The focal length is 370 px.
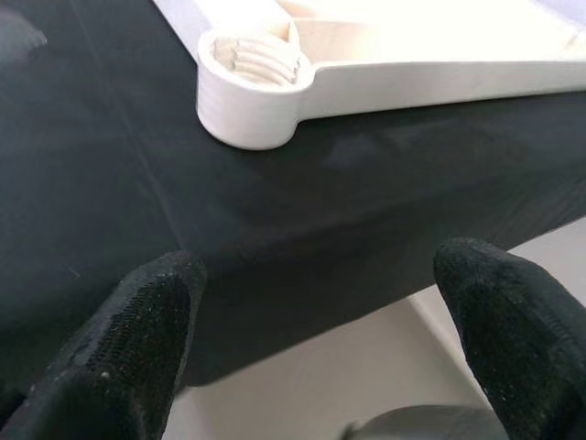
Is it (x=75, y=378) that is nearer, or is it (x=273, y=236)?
(x=75, y=378)

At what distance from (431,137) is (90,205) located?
215mm

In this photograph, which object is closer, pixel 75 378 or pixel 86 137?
pixel 75 378

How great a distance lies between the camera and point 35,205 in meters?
0.152

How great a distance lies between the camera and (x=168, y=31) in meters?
0.261

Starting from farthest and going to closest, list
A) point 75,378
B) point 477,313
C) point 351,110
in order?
point 351,110 → point 477,313 → point 75,378

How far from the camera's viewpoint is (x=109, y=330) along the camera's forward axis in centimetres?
6.4

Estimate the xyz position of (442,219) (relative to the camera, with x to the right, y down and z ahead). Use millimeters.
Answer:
(94, 1, 239)

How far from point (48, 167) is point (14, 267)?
0.167ft

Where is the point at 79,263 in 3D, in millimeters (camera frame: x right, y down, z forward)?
(-83, 17, 142)

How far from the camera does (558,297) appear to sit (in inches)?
2.58

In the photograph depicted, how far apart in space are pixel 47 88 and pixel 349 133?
0.563ft

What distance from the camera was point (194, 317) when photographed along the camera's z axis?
9.2cm

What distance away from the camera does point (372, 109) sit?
0.249m

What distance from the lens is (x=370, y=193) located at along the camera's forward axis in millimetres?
212

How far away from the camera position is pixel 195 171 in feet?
0.613

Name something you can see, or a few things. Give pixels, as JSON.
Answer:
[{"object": "socket", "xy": [253, 82]}]

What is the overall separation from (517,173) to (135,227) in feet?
0.849
